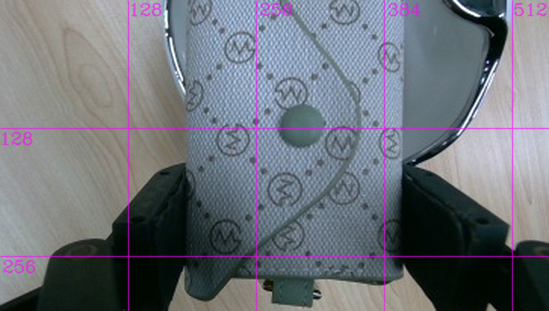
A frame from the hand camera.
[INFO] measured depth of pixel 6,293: 0.18 metres
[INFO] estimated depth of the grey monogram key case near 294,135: 0.08 metres
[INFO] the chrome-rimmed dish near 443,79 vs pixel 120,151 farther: Pixel 120,151
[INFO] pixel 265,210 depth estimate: 0.08 metres
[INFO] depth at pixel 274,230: 0.08 metres
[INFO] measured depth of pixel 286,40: 0.08 metres
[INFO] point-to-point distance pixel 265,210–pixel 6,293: 0.19 metres
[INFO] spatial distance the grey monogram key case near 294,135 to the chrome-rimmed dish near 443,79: 0.09 metres
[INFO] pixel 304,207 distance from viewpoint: 0.08 metres
